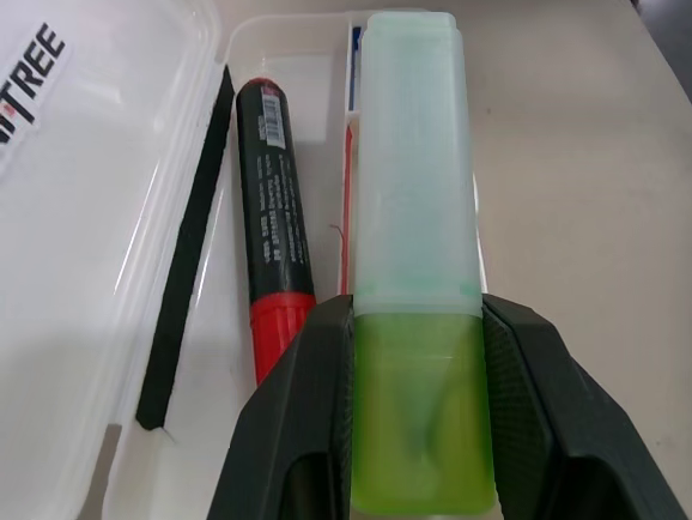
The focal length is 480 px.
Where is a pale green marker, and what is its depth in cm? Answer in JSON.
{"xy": [422, 460], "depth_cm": 8.5}
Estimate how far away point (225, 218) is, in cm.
15.9
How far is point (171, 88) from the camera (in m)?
0.153
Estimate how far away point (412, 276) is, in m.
0.099
